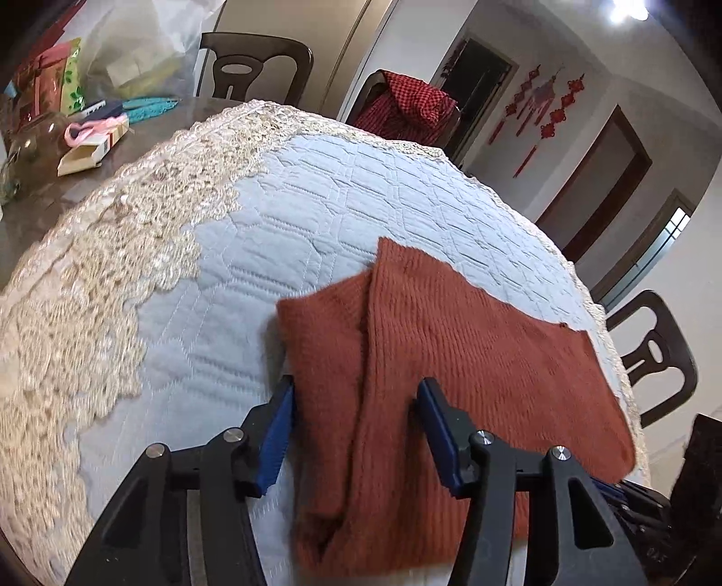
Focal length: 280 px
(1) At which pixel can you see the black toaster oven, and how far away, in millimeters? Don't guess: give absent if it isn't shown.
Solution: absent
(2) How far off is the rust-red ribbed knit sweater at pixel <456, 356> from whoever took this picture? (in millimeters)
Don't guess: give absent if it isn't shown.
Solution: It's about 149 millimeters away.
(3) What's the camera's distance to pixel <167, 413>? (in millimeters)
Solution: That's 89 millimeters.
(4) Where in the image can you see the pale blue quilted table cover? Don't guess: give absent if it isn't shown.
Solution: <325, 212>
(5) What's the spatial distance between pixel <375, 305> and pixel <371, 87>? (in millimeters)
Solution: My estimate is 1065 millimeters.
